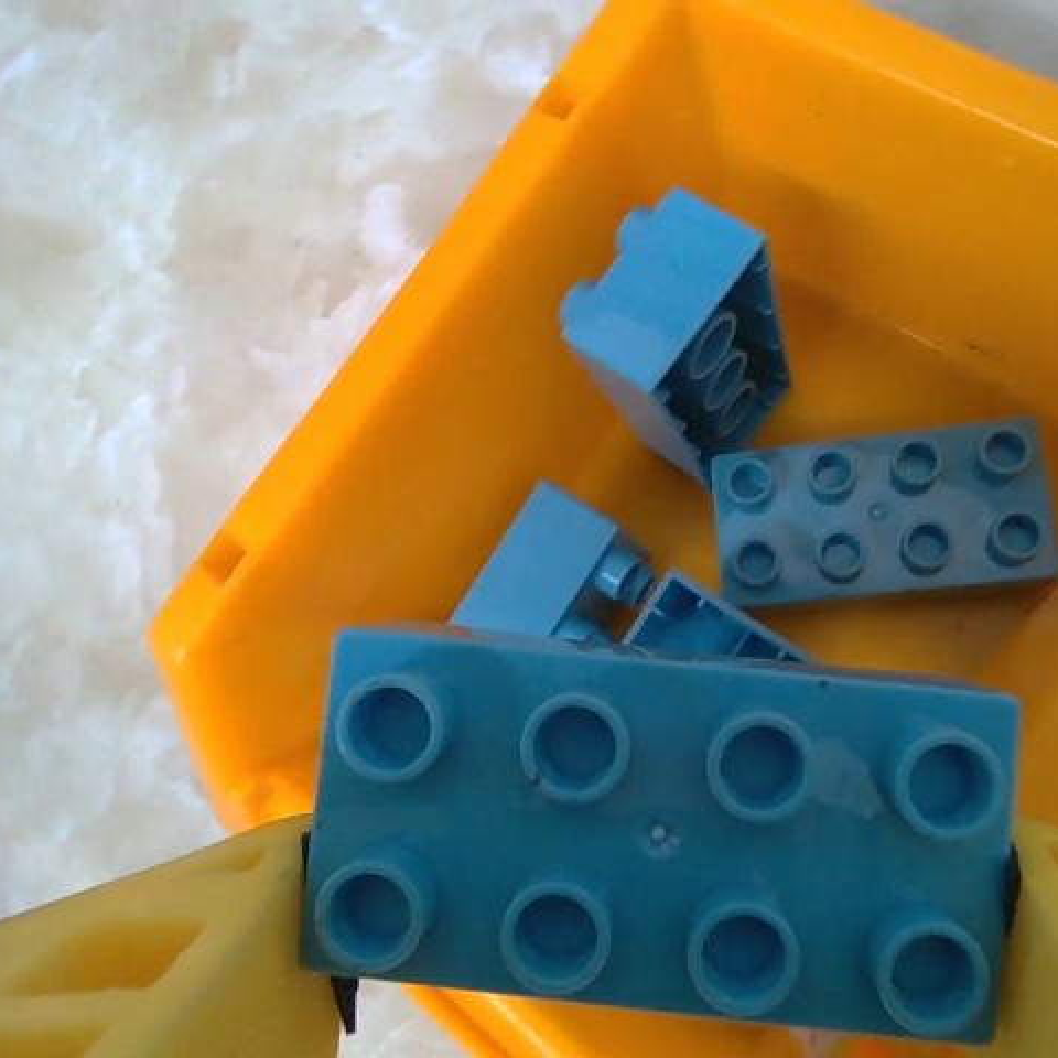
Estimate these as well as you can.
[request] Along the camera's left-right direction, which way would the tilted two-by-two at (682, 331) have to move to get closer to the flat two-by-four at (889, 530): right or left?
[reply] right
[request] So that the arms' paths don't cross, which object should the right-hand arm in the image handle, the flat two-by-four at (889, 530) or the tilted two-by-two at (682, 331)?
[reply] the flat two-by-four
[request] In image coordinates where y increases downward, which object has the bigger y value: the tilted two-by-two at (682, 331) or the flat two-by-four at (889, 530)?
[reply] the flat two-by-four
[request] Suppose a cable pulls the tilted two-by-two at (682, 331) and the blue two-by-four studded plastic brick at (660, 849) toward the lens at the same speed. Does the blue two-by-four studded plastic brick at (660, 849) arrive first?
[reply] yes
